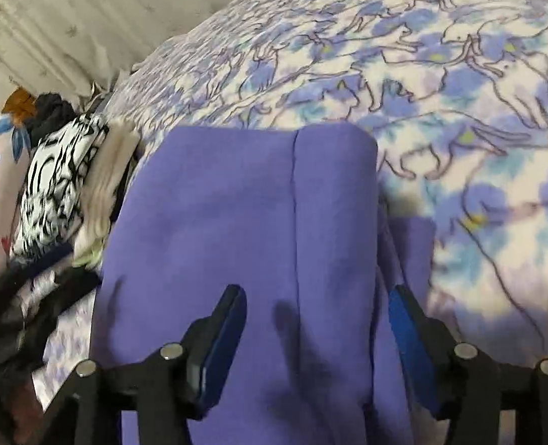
What is the distance between the camera and the purple garment at column 240, row 246? Give it in cm.
16.0 cm.
What is the distance between the camera and the surface at column 149, row 325? Give it in cm.
16.1 cm.
What is the distance between the camera and the cat-print blanket at column 542, row 115? Give it in cm.
15.9 cm.
What is the distance between the camera and the surface at column 325, row 290? Give it in cm.
13.3 cm.
What is the distance between the camera and the surface at column 494, row 48? Give it in cm.
21.0 cm.
